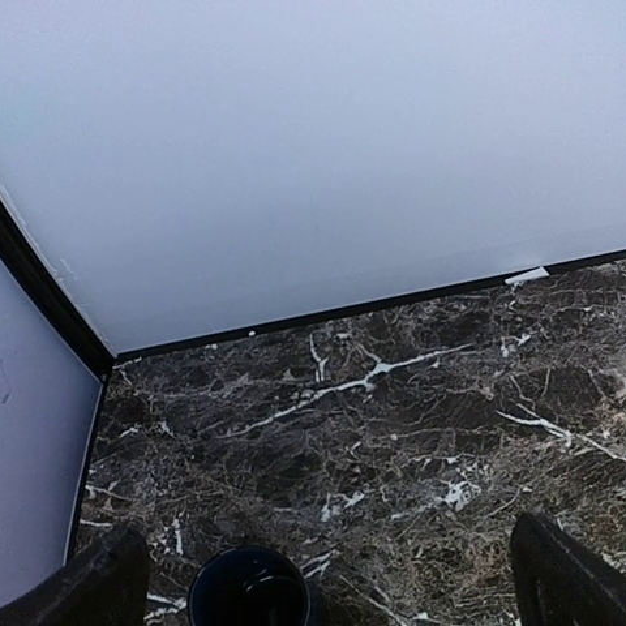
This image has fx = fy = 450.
[INFO] end effector to the dark mug near column 248, row 590 axial: 6 in.
[INFO] in-plane offset from the gripper's centerline to the dark mug near column 248, row 590: Left by 3 in; down by 10 in.
